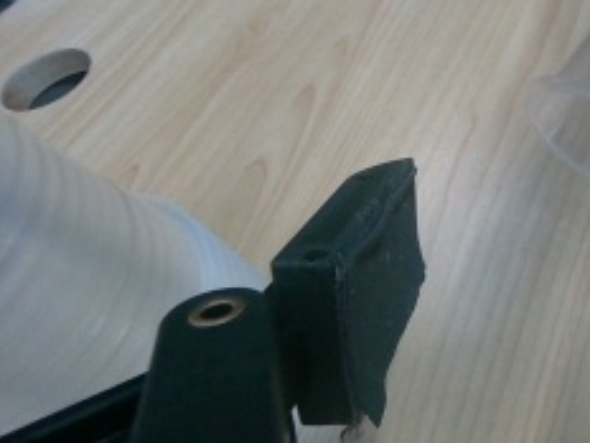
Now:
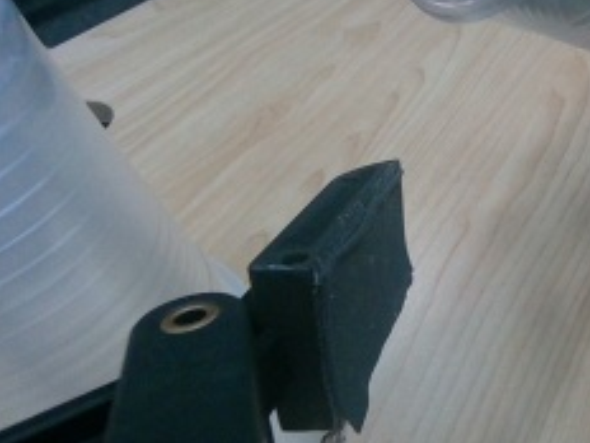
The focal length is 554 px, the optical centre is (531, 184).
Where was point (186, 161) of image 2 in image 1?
[172, 97]
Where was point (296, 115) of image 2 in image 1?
[277, 29]
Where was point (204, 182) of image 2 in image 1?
[193, 115]
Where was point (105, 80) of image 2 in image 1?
[77, 24]
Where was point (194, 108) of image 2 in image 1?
[171, 39]
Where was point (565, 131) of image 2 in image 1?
out of view
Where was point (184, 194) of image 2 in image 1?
[175, 132]
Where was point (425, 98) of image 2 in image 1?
out of view
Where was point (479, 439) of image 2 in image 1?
[511, 345]
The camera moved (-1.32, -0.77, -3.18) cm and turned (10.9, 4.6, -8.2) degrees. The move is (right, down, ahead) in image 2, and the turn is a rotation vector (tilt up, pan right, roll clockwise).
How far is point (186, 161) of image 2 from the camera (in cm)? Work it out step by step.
In image 1: (172, 97)
Lens distortion: small
Corrected for the turn = (172, 97) rotated by (-10.9, -4.6, 8.2) degrees = (123, 146)
Parallax in x = 123 − 186 = -63 px
Pixels from centre = 123 − 531 = -408 px
Depth = (focal length × move right − pixels from centre × move ahead) / parallax = (554 × (-1.32) − (-408) × (-3.18)) / (-63) = (-731.28 − 1297.44) / (-63) = -2028.72 / (-63) = 32.2 cm
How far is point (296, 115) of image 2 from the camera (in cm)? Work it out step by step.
In image 1: (277, 29)
Lens distortion: small
Corrected for the turn = (277, 29) rotated by (-10.9, -4.6, 8.2) degrees = (250, 97)
Parallax in x = 250 − 296 = -46 px
Pixels from centre = 250 − 531 = -281 px
Depth = (focal length × move right − pixels from centre × move ahead) / parallax = (554 × (-1.32) − (-281) × (-3.18)) / (-46) = (-731.28 − 893.58) / (-46) = -1624.86 / (-46) = 35.3 cm
